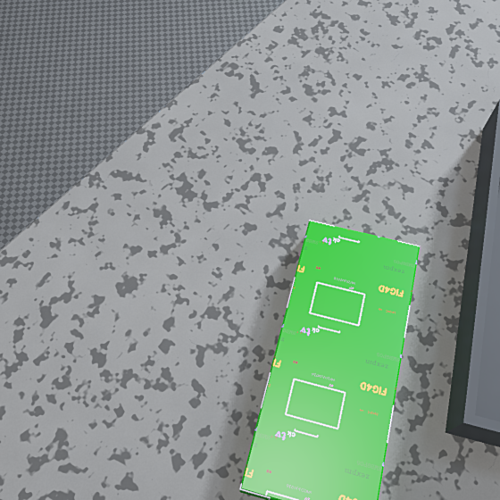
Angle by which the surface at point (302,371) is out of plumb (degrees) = 90
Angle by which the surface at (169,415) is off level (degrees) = 0
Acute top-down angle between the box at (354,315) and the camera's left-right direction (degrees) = 75
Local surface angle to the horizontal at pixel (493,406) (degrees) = 0
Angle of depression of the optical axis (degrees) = 64
